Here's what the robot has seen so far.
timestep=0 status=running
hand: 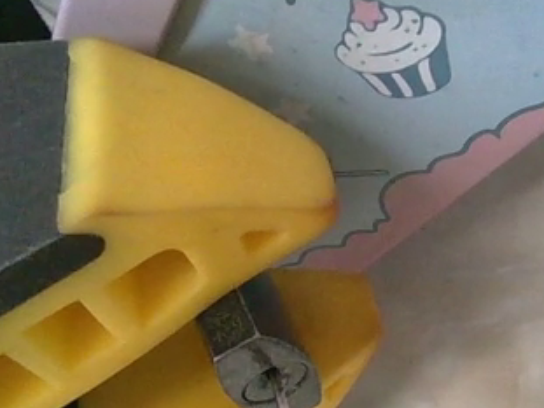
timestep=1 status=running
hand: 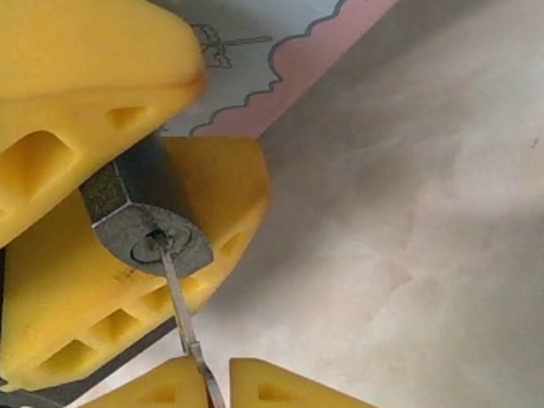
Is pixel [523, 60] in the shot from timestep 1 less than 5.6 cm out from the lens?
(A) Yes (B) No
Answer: (B) No
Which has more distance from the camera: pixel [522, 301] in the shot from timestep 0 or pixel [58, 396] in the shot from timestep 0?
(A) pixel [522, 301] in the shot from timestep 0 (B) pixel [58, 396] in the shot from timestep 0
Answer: (A) pixel [522, 301] in the shot from timestep 0
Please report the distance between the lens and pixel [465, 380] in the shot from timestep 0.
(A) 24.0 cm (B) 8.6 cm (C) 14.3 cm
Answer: (C) 14.3 cm
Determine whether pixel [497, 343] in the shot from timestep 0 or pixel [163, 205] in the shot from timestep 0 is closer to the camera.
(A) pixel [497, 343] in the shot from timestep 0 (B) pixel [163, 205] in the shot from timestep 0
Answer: (B) pixel [163, 205] in the shot from timestep 0
